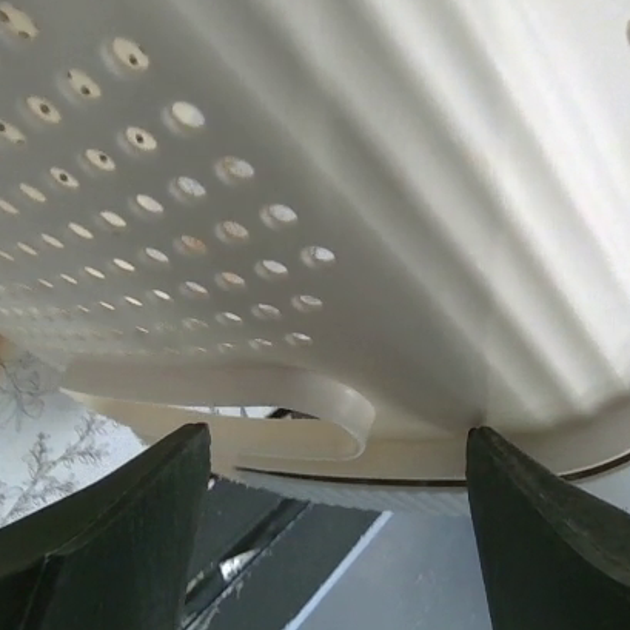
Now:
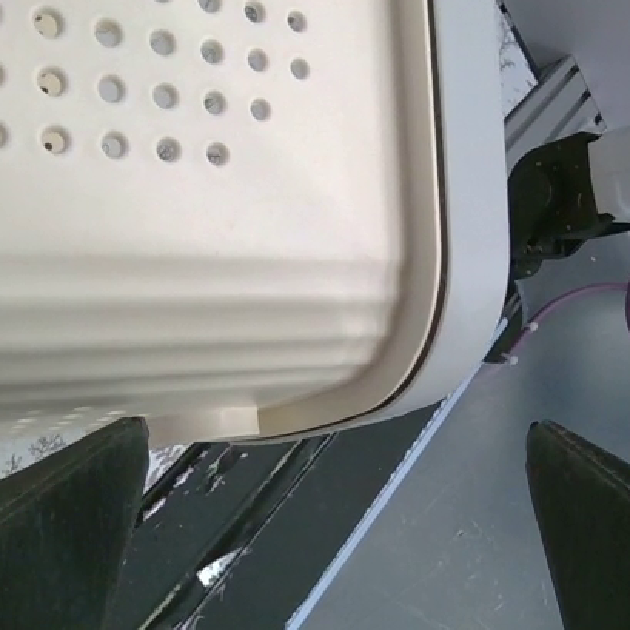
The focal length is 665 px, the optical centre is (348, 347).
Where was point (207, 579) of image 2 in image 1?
[227, 573]
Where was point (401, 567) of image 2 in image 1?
[373, 600]
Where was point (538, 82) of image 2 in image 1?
hidden
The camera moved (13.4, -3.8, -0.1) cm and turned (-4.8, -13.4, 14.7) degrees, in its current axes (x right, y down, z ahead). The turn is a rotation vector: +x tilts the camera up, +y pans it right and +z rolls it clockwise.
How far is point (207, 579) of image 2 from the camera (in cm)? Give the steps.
Match in image 1: (227, 573)
Lens distortion: small
Without the rotation = (227, 573) rotated by (4.8, 13.4, -14.7) degrees = (436, 515)
Disparity in x = 436 - 207 = 229 px
Pixels from centre = 436 - 348 = 88 px
Depth = (focal length * move right - pixels from centre * move ahead) / disparity = (665 * 13.4 - 88 * (-0.1)) / 229 = (8911 - (-8.8)) / 229 = 8919.8 / 229 = 39.0 cm
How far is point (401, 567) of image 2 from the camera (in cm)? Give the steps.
Match in image 1: (373, 600)
Lens distortion: small
Without the rotation = (373, 600) rotated by (4.8, 13.4, -14.7) degrees = (587, 514)
Disparity in x = 587 - 401 = 186 px
Pixels from centre = 587 - 348 = 239 px
Depth = (focal length * move right - pixels from centre * move ahead) / disparity = (665 * 13.4 - 239 * (-0.1)) / 186 = (8911 - (-23.9)) / 186 = 8934.9 / 186 = 48.0 cm
